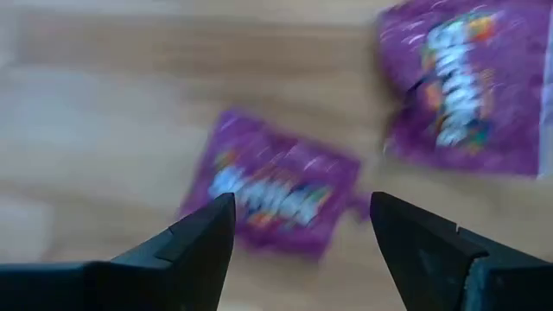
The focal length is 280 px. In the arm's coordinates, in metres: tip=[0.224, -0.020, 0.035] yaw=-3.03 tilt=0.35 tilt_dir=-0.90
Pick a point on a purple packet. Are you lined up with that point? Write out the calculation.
Purple packet: at (289, 177)
Spot straight below the gripper: (316, 188)
Offset right in the image ≈ -0.013 m
Offset up in the image ≈ 0.006 m
Image right, in the arm's axes = (cos(yaw), sin(yaw)) = (cos(-3.03), sin(-3.03)) = (-0.994, -0.111)
Image up, in the arm's axes = (-sin(yaw), cos(yaw)) = (0.111, -0.994)
Move = offset right × image right + offset up × image up = -0.013 × (-0.994, -0.111) + 0.006 × (0.111, -0.994) = (0.014, -0.005) m
Goal = tip + move = (0.224, -0.020) + (0.014, -0.005) = (0.238, -0.025) m
Distance to move = √(0.014² + (-0.005)²) = 0.015 m
Lined up (within 0.02 m)? 0.015 < 0.02, so yes
